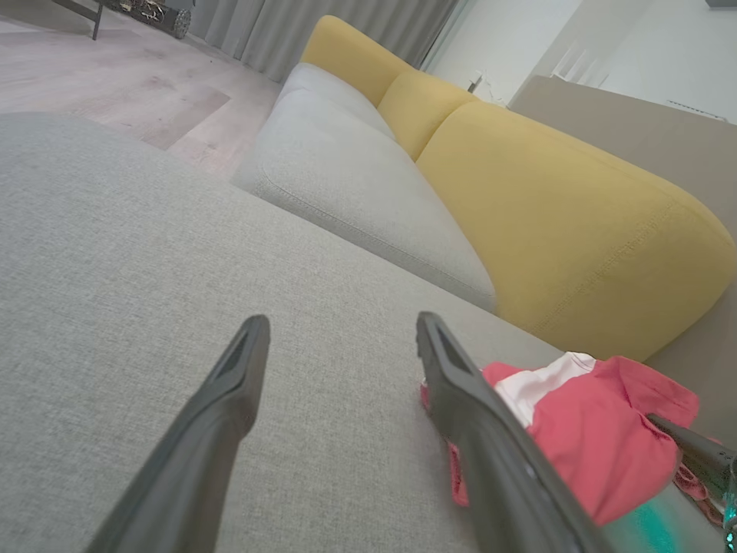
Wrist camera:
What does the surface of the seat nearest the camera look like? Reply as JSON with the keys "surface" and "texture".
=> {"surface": "seat", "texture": "fine flecked woven fabric"}
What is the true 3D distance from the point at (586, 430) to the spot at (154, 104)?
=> 179.3 cm
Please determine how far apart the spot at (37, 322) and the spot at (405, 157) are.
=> 137.0 cm
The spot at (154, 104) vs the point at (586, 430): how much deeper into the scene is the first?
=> 122.5 cm
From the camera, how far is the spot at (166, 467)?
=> 5.7 cm
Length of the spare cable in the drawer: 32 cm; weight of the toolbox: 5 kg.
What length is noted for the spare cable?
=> 32 cm
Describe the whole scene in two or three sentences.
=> A sofa with pale grey seats and a yellow backrest fills most of the view, tilted at an angle. A crumpled pinkish-red and white cloth lies on it at the lower right, with a dark tool touching it from the right edge. Behind are a light wood-look floor, grey curtains and a pale wall, and two grey gripper fingers reach in from the bottom.
